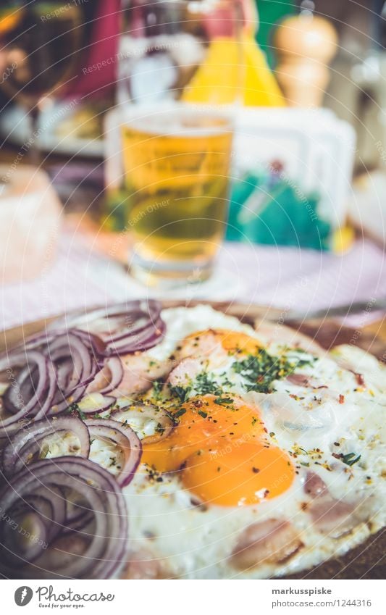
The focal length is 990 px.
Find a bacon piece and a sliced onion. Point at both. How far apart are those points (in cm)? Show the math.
Bacon piece: pixel (265, 544), depth ≈ 41.5 cm
Sliced onion: pixel (119, 327), depth ≈ 54.8 cm
Offset in the image plane ≈ 11.3 cm
Depth offset = 54.8 - 41.5 = 13.3 cm
Total distance = √(offset in the image plane² + depth offset²) = √(11.3² + 13.3²) = 17.5 cm
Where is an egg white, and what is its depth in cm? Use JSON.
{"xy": [293, 433], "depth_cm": 46.7}
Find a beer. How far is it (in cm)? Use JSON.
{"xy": [177, 185], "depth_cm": 65.7}
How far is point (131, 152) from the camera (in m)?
0.659
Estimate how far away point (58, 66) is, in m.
0.718
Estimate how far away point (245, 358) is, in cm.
51.9
